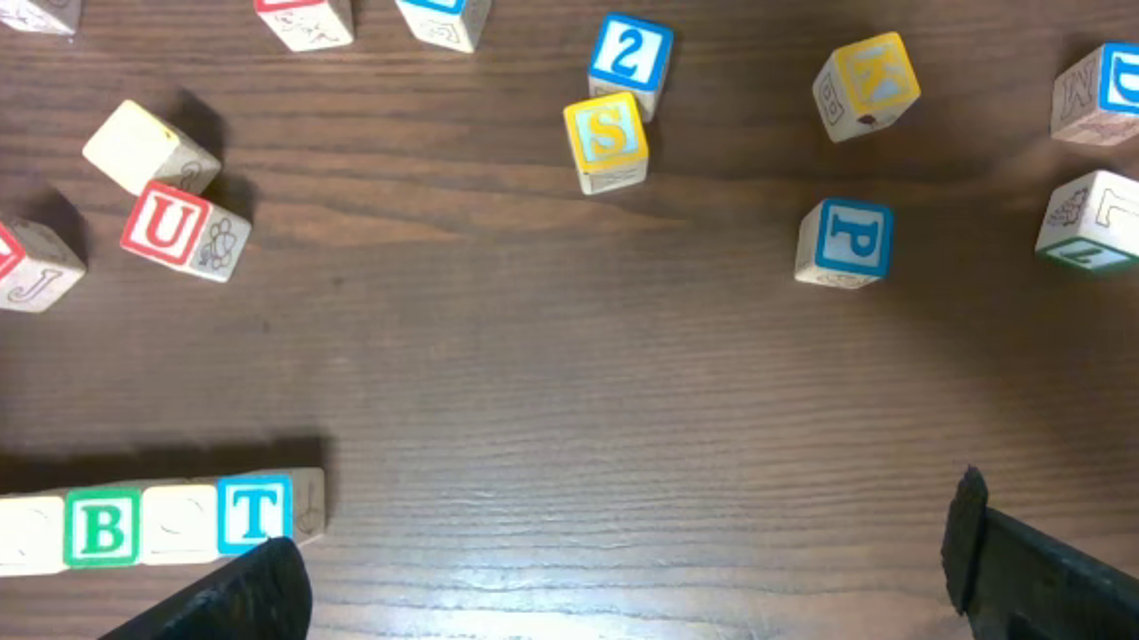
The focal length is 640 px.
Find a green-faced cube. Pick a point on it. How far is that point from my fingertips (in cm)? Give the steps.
Where the fingertips would meet: at (615, 584), depth ≈ 9.5 cm
Green-faced cube: at (1104, 209), depth ≈ 26.0 cm
Ahead = object depth - fingertip depth = 26.0 - 9.5 = 16.5 cm
Right of the fingertips ≈ 20.2 cm
Down from the fingertips ≈ -9.3 cm
Total distance = sqrt(ahead^2 + right^2 + down^2) = sqrt(16.5^2 + 20.2^2 + (-9.3)^2) = 27.7 cm
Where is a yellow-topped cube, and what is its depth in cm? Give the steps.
Location: (603, 118)
Edges: (574, 151), (642, 134)
Apparent size = sqrt((642 - 574)^2 + (151 - 134)^2) = 70 px
Physical size ≈ 2.9 cm
Distance = focal length * physical size / apparent size = 640 * 2.9 / 70 = 26.5 cm
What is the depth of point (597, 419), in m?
0.283
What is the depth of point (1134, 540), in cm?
27.9
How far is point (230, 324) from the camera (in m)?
0.286
